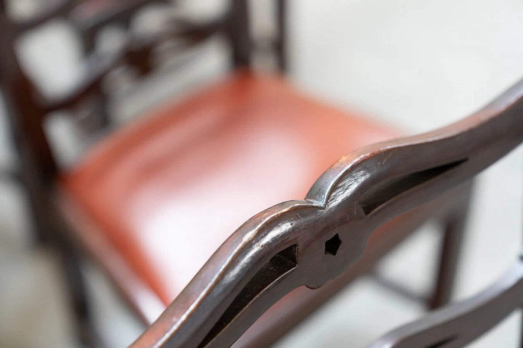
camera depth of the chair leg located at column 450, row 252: 1.3 m
